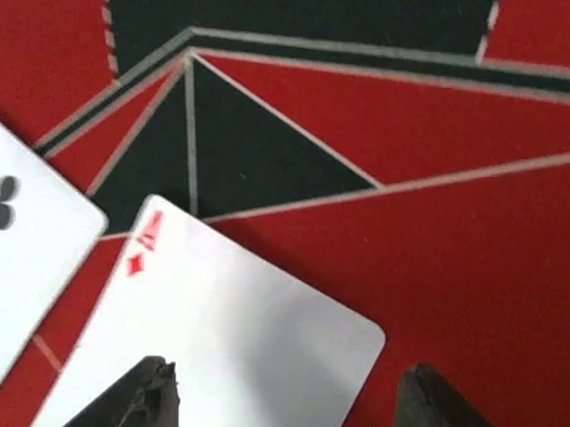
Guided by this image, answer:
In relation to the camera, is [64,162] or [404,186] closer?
[404,186]

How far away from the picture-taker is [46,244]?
0.473 feet

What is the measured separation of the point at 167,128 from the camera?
13.8 centimetres

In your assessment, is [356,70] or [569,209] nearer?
[569,209]

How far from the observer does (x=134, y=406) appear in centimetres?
7.3

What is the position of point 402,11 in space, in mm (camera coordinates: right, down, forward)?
(25, -43, 120)

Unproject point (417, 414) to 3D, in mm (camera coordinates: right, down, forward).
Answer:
(19, 29, 86)

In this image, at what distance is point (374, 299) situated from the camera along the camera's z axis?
111 mm

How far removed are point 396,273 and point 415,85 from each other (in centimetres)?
3.8

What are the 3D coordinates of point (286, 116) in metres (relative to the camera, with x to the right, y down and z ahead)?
(0.000, -0.021, 0.126)

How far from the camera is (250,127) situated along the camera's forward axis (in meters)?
0.129

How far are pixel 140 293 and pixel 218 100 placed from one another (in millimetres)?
47

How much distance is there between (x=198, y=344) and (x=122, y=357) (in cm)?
1.9

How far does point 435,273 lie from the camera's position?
4.22 inches

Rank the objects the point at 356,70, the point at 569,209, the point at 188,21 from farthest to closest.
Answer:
1. the point at 188,21
2. the point at 356,70
3. the point at 569,209

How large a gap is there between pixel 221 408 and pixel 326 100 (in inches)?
2.63

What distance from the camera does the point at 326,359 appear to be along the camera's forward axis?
0.112 metres

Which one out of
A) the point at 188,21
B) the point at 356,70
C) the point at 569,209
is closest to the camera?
the point at 569,209

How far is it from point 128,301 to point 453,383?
0.071m

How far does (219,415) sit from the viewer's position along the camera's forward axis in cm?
11.8

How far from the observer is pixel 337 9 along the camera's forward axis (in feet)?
0.416
